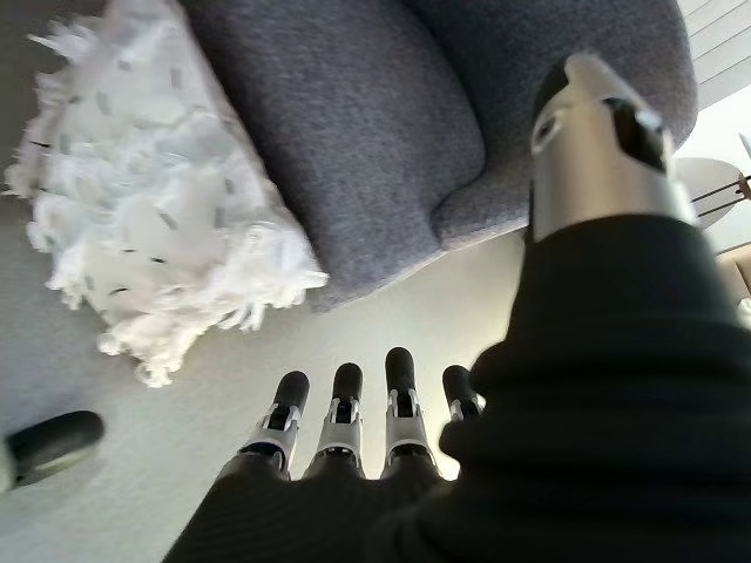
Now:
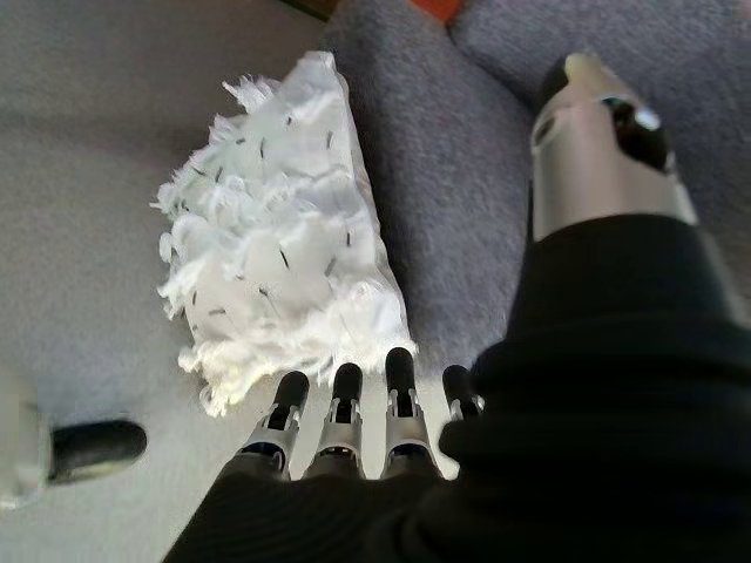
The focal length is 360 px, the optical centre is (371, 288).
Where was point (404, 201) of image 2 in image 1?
[279, 131]
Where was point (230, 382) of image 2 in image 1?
[161, 353]
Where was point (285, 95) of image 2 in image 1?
[109, 34]
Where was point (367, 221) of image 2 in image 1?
[245, 161]
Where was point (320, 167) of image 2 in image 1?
[175, 111]
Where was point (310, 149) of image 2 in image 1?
[157, 93]
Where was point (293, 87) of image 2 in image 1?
[115, 23]
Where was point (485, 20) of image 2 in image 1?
out of view
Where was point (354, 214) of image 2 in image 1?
[229, 157]
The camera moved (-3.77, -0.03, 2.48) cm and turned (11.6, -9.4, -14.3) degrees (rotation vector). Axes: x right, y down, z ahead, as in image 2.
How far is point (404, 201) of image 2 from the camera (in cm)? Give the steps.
Same point in image 1: (279, 131)
Lens distortion: small
With the camera's turn undone = (279, 131) rotated by (-11.6, 9.4, 14.3) degrees = (373, 204)
Shift in x = 373 - 404 = -31 px
Pixels from centre = 373 - 371 = 2 px
Depth = (focal length * move right - pixels from centre * move ahead) / shift = (360 * (-3.77) - 2 * 2.48) / (-31) = (-1357.2 - 4.96) / (-31) = -1362.16 / (-31) = 43.9 cm
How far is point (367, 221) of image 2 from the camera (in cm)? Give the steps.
Same point in image 1: (245, 161)
Lens distortion: small
With the camera's turn undone = (245, 161) rotated by (-11.6, 9.4, 14.3) degrees = (336, 223)
Shift in x = 336 - 367 = -31 px
Pixels from centre = 336 - 371 = -35 px
Depth = (focal length * move right - pixels from centre * move ahead) / shift = (360 * (-3.77) - (-35) * 2.48) / (-31) = (-1357.2 - (-86.8)) / (-31) = -1270.4 / (-31) = 41.0 cm
